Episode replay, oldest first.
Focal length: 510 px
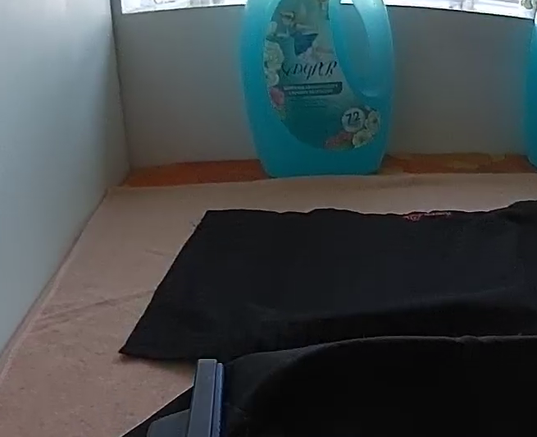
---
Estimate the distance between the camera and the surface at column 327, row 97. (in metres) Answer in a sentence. I'd estimate 0.520 meters.
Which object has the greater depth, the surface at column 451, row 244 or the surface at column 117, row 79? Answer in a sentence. I'd go with the surface at column 117, row 79.
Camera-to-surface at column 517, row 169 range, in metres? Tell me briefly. Somewhere near 0.574 meters.
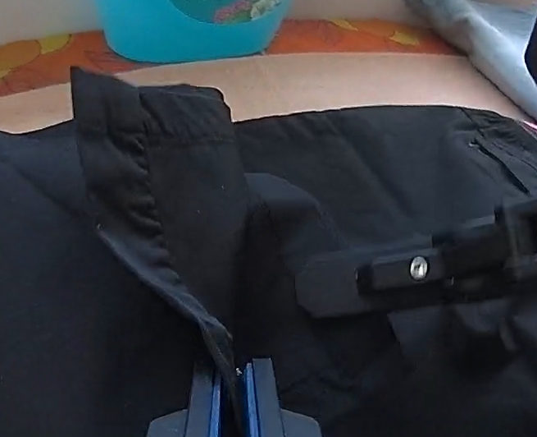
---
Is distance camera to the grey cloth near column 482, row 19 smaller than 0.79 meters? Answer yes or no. Yes.
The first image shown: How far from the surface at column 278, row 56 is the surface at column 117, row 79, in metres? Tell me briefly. Around 0.204 meters.
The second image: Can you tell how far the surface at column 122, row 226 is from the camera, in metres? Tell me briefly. Around 0.146 meters.
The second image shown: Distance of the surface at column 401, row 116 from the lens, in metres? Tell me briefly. About 0.330 meters from the camera.
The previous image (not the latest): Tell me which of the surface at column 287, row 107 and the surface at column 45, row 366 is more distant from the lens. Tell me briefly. the surface at column 287, row 107
